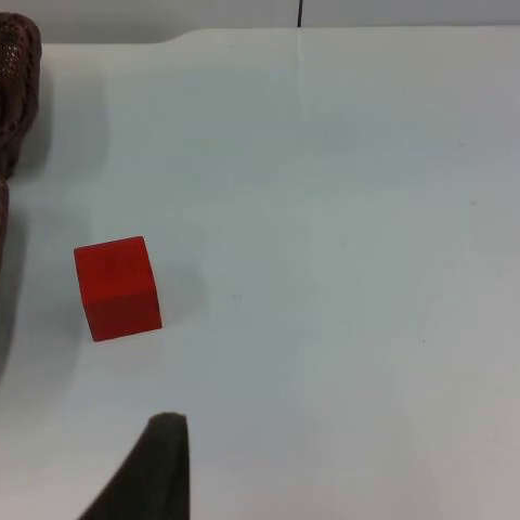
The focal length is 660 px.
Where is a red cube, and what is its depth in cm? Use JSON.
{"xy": [118, 287], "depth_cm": 43.3}
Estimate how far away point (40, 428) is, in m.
0.422
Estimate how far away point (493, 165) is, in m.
0.576
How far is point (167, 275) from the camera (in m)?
0.502
